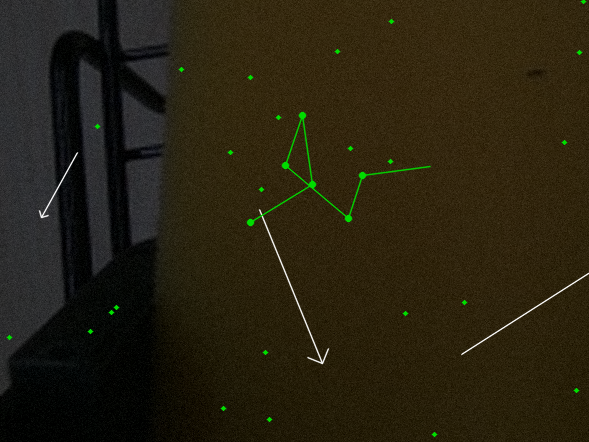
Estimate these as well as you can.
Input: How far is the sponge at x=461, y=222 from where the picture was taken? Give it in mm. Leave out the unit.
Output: 70
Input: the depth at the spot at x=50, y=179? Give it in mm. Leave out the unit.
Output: 155
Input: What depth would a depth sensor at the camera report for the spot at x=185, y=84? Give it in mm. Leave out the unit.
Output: 75
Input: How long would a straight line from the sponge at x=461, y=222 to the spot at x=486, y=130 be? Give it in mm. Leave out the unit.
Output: 10
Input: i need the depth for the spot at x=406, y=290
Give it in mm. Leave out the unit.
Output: 71
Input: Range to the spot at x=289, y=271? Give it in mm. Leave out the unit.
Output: 72
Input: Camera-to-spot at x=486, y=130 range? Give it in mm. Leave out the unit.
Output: 70
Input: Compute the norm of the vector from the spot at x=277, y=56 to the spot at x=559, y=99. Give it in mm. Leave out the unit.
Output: 31
